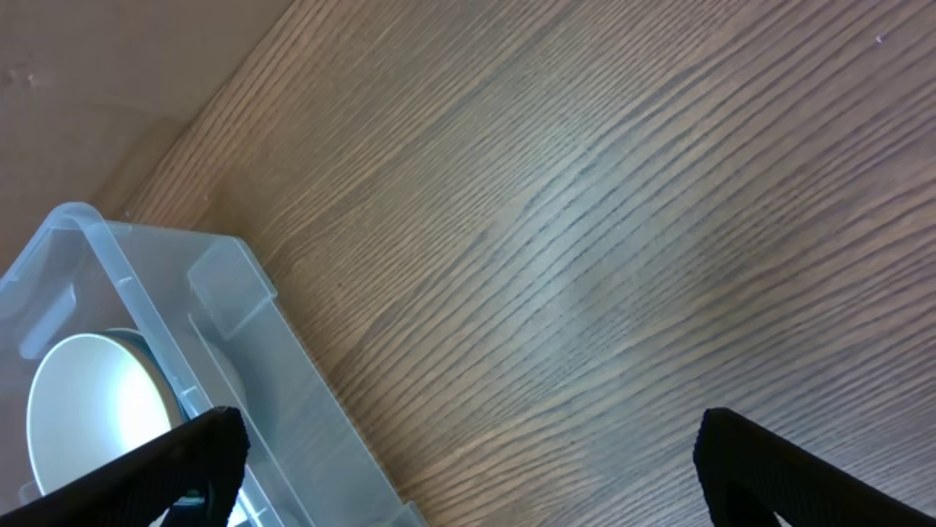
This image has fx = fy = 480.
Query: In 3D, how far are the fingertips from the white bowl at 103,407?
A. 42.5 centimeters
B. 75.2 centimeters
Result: A
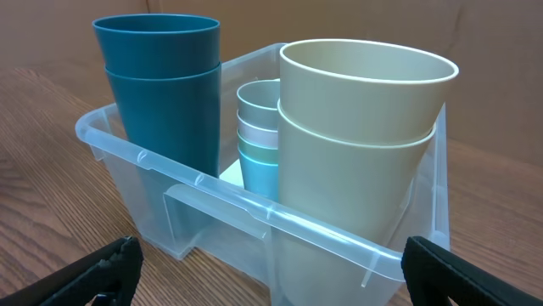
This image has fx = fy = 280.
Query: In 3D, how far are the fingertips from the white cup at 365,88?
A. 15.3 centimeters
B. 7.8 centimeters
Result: B
